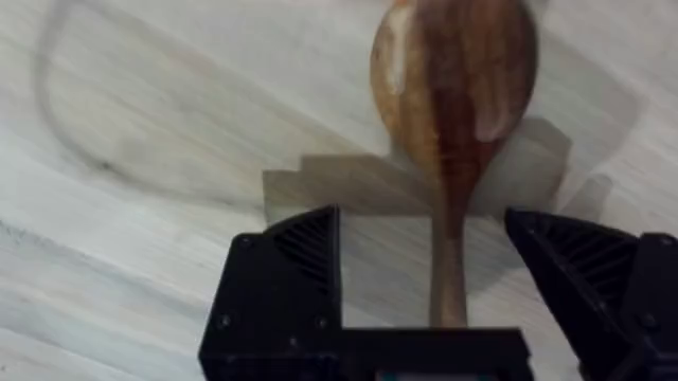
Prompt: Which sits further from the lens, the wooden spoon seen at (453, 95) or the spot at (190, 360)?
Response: the spot at (190, 360)

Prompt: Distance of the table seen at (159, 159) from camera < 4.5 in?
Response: no

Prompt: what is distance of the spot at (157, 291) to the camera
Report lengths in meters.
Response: 0.239 m

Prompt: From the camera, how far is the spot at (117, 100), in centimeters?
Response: 18.5 cm

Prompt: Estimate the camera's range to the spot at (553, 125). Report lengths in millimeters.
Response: 188 mm

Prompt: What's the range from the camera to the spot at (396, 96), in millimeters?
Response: 171 mm

